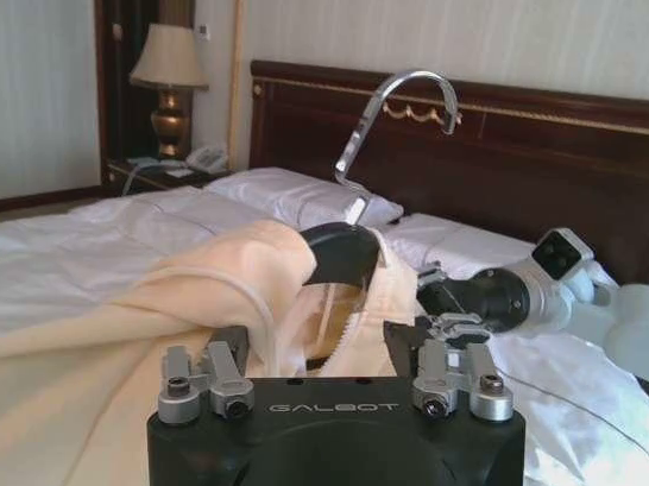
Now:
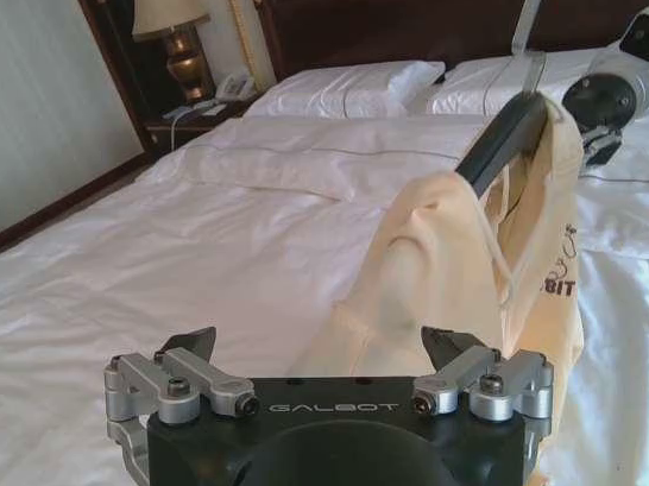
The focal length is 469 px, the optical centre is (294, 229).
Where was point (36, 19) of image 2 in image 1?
[46, 29]
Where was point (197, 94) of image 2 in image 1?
[170, 151]
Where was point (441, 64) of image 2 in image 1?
[400, 208]
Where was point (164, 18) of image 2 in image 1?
[165, 74]
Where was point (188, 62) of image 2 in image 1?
[173, 120]
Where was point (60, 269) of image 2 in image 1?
out of view
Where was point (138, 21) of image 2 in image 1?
[139, 68]
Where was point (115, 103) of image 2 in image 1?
[91, 131]
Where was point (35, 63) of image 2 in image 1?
[27, 66]
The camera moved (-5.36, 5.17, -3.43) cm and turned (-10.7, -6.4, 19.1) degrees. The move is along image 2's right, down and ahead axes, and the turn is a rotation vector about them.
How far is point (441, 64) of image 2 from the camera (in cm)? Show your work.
Same point in image 1: (400, 208)
Lens distortion: small
Without the rotation = (400, 208) rotated by (10.7, 6.4, -19.1) degrees = (432, 73)
Parallax in x = 432 - 441 = -9 px, too small to triangulate
Depth ~ 194.3 cm
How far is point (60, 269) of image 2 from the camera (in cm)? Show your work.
Same point in image 1: out of view, so can't triangulate
Depth ~ 133.6 cm
